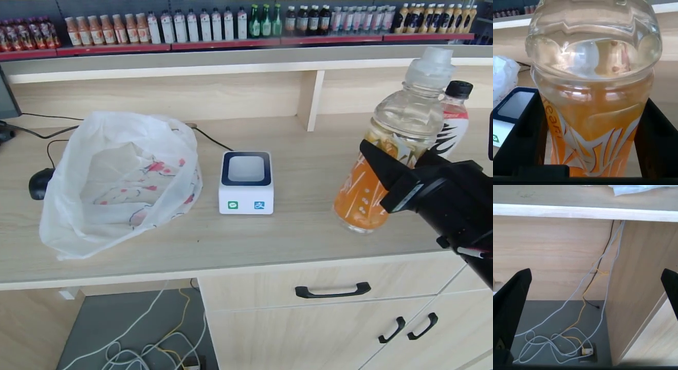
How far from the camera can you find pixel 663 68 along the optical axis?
501 millimetres

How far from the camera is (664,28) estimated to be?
49.0 cm

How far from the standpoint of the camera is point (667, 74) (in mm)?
471

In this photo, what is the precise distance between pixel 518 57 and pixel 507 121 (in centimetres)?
48.5

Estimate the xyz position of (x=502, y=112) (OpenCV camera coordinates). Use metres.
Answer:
(-0.150, 0.036, 0.294)

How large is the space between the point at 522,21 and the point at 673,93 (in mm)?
469

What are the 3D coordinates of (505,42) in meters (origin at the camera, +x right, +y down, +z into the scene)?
(-0.328, -0.203, 0.669)

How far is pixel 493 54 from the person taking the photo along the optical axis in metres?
0.716

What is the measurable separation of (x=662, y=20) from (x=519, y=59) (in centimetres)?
53.7

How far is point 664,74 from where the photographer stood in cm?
47.4

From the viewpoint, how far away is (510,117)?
0.281 metres

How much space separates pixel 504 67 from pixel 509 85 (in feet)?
0.346

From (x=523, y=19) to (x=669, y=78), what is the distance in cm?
45.4

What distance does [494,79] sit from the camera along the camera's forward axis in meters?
0.505

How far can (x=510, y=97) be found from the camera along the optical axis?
1.060 ft

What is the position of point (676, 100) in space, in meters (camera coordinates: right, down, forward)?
(0.197, 0.017, 0.378)

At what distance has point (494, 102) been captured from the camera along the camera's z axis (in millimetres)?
373

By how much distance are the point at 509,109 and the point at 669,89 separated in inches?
14.19
